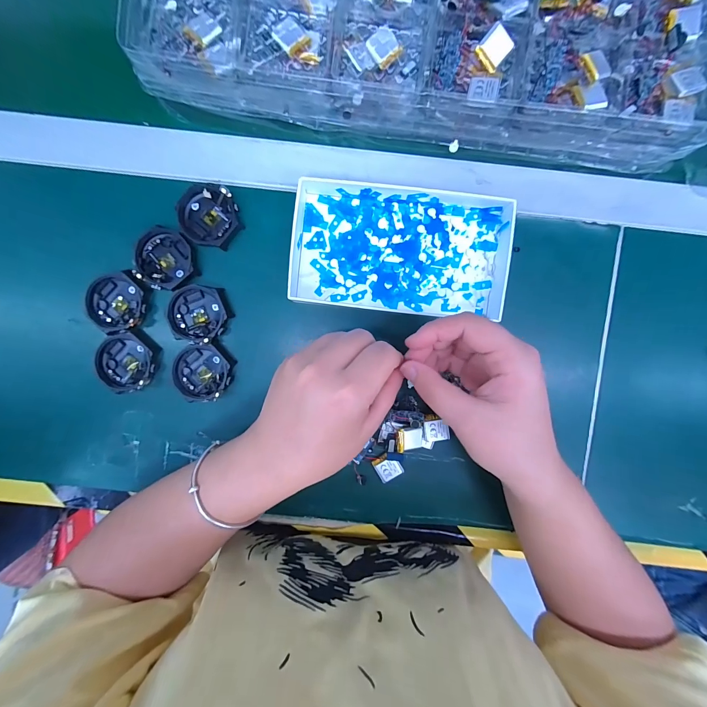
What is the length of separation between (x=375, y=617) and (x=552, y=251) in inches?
12.57

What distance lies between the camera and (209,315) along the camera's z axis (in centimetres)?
29.0

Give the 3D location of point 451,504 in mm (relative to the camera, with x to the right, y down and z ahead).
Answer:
(91, 139, 302)

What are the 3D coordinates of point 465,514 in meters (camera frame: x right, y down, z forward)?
(0.104, 0.148, 0.301)

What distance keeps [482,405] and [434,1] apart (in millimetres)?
304

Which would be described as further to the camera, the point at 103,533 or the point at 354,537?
the point at 354,537

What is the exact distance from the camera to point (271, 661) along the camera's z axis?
0.590 ft

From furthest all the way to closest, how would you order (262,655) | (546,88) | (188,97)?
(188,97) → (546,88) → (262,655)

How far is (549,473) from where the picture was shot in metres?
0.206

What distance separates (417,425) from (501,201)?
0.649ft

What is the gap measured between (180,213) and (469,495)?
357mm

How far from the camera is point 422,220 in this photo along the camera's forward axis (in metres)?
0.280

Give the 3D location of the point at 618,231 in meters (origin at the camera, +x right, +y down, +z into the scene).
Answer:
(0.231, -0.106, 0.284)

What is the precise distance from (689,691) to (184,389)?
1.315ft

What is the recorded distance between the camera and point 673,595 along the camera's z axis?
0.486 metres

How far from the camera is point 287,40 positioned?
0.806ft

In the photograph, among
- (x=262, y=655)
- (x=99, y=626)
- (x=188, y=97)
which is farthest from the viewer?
(x=188, y=97)

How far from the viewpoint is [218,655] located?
0.177 metres

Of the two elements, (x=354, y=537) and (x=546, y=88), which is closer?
(x=546, y=88)

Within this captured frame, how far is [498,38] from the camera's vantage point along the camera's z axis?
0.234 meters

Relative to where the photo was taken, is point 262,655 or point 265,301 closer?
point 262,655

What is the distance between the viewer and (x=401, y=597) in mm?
229

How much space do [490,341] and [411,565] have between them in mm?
188
